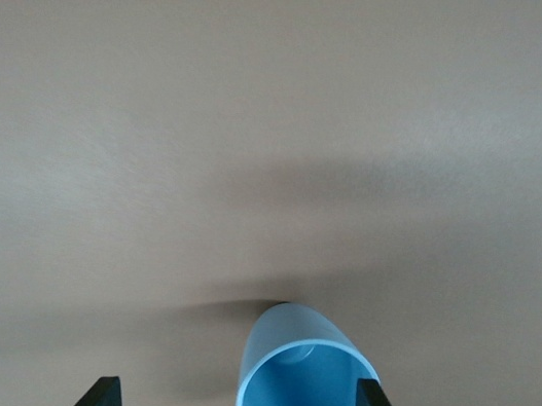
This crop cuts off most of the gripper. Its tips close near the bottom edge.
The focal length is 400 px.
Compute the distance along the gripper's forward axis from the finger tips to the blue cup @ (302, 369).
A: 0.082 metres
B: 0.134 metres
B
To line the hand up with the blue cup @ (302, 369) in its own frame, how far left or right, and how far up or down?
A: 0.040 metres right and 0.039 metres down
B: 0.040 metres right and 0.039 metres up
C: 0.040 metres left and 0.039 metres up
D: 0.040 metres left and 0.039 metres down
A
